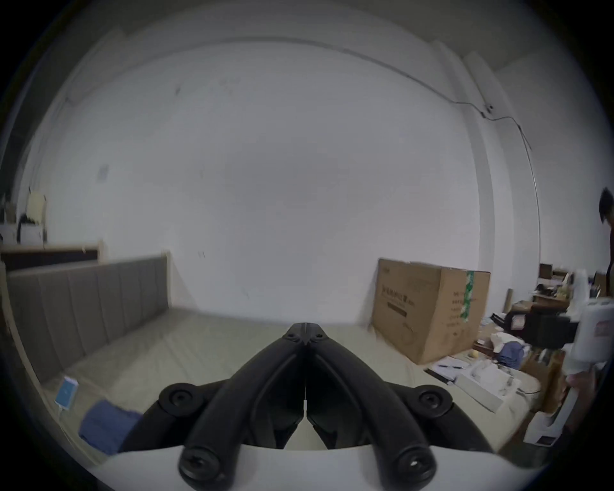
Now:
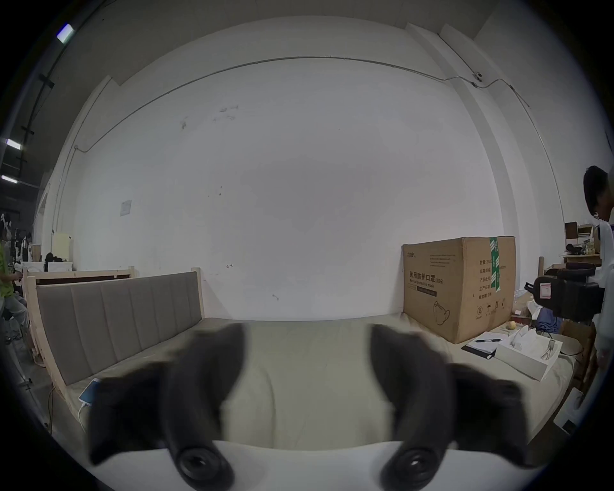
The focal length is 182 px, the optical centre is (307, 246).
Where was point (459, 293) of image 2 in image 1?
[429, 320]
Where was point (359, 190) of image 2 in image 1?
[347, 197]
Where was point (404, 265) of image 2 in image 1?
[377, 279]
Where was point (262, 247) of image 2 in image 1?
[237, 240]
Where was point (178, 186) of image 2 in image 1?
[160, 160]
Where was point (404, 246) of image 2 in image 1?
[380, 260]
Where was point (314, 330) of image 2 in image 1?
[281, 332]
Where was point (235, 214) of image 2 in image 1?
[214, 200]
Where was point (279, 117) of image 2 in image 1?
[279, 104]
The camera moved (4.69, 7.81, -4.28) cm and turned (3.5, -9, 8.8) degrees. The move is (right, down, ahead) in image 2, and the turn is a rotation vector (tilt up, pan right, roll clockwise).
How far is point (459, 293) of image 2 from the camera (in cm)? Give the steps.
Match in image 1: (429, 320)
Lens distortion: too large to triangulate
Depth ≈ 60.7 cm
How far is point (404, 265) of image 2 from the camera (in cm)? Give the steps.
Match in image 1: (377, 279)
Lens distortion: too large to triangulate
Depth ≈ 120.2 cm
